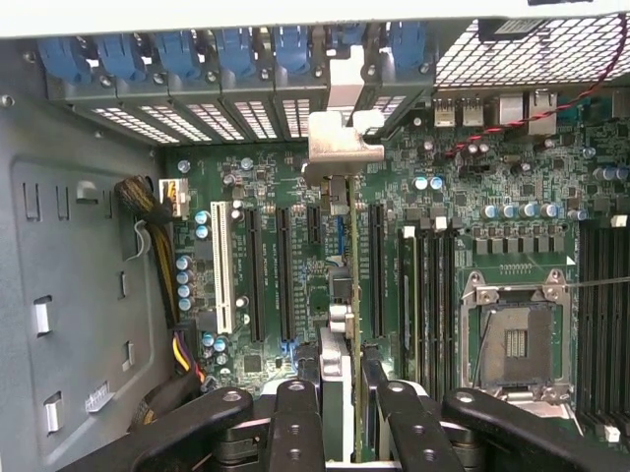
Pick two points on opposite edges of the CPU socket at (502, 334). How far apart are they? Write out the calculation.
Physical size ≈ 7.7 cm
Endpoints: (461, 334), (570, 334)
Size in pixels = 570 − 461 = 109 px
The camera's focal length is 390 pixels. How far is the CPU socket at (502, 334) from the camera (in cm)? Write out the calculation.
Depth = focal length × physical size ÷ size in pixels = 390 × 7.7 ÷ 109 = 27.6 cm
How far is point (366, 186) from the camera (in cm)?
25.8
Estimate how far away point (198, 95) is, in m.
0.150
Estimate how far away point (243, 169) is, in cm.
25.6
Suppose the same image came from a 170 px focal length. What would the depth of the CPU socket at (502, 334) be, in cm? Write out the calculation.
Depth = focal length × physical size ÷ size in pixels = 170 × 7.7 ÷ 109 = 12.0 cm
